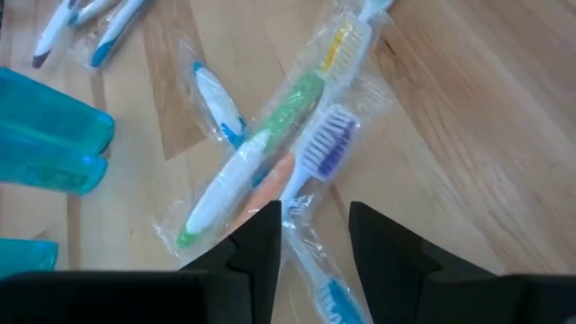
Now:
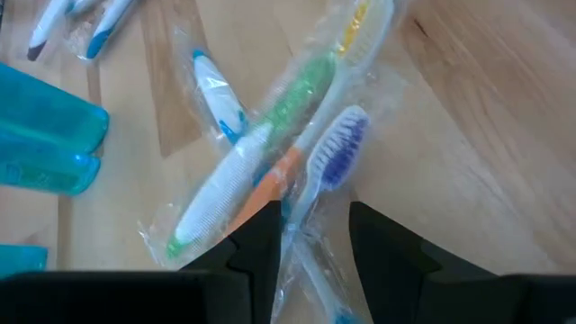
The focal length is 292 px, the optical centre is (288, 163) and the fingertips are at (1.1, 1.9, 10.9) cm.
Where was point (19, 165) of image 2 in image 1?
[37, 166]
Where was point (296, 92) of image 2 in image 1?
[291, 102]
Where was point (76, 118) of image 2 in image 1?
[84, 123]
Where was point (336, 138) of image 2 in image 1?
[329, 136]
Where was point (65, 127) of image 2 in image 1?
[74, 131]
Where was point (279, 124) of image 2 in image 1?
[276, 131]
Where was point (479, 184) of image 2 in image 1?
[434, 178]
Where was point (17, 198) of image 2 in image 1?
[21, 196]
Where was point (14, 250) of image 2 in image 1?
[26, 244]
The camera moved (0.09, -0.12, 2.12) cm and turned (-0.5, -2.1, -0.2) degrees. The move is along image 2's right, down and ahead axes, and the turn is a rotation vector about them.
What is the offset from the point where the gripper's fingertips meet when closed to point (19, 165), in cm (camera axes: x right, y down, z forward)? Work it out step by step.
In image 1: (37, 166)
Lens distortion: small
Corrected for the turn = (37, 166) rotated by (0.5, 2.1, 0.2) degrees = (55, 163)
Disparity in x = 55 − 19 = 36 px
Pixels from centre = 55 − 288 = -233 px
Depth = (focal length × move right − pixels from centre × move ahead) ÷ disparity = (292 × 0.09 − (-233) × 2.12) ÷ 36 = (26.28 − (-493.96)) ÷ 36 = 520.24 ÷ 36 = 14.5 cm
Right of the camera = (x − centre x) × depth ÷ focal length = (19 − 288) × 14.5 ÷ 292 = -13.4 cm
Down from the camera = (y − centre y) × depth ÷ focal length = (165 − 163) × 14.5 ÷ 292 = 0.1 cm
From the fingertips = (right, down, depth) − fingertips = (-13.4, 0.1, 14.5) − (1.1, 1.9, 10.9) = (-14.5, -1.8, 3.6) cm
Between the fingers? no
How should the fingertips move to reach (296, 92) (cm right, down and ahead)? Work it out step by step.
In image 1: (291, 102)
Lens distortion: small
Corrected for the turn = (291, 102) rotated by (0.5, 2.1, 0.2) degrees = (302, 99)
Disparity in y = 99 − 92 = 7 px, too small to triangulate
Estimated depth ≈ 13.5 cm
Right of the camera = (x − centre x) × depth ÷ focal length = (296 − 288) × 13.5 ÷ 292 = 0.4 cm
Down from the camera = (y − centre y) × depth ÷ focal length = (92 − 163) × 13.5 ÷ 292 = -3.3 cm
From the fingertips = (right, down, depth) − fingertips = (0.4, -3.3, 13.5) − (1.1, 1.9, 10.9) = (-0.7, -5.2, 2.6) cm
Between the fingers? no
